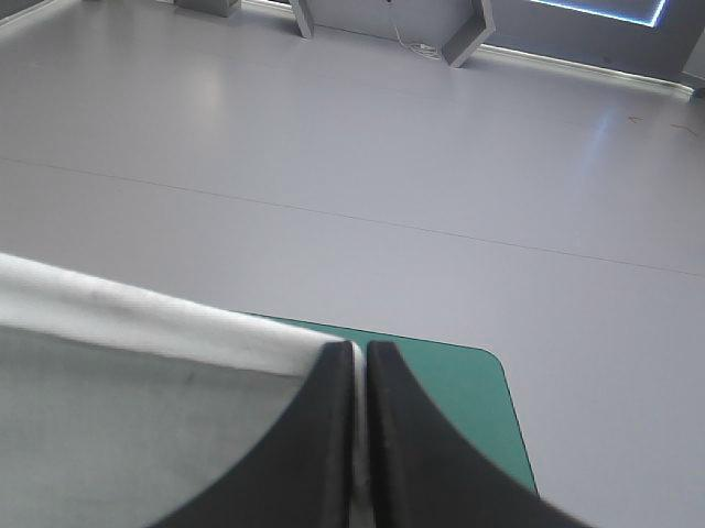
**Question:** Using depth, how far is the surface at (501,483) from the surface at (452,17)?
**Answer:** 2250 mm.

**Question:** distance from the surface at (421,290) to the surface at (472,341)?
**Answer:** 133 mm.

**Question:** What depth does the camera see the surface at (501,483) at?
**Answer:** 69 mm.

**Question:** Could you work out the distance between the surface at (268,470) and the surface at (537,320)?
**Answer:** 956 mm.

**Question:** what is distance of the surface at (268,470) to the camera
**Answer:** 73 mm.

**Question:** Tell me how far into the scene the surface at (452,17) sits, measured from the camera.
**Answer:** 2106 mm.

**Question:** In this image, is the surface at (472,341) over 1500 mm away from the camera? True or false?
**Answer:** False.

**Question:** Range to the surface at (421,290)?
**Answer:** 966 mm.

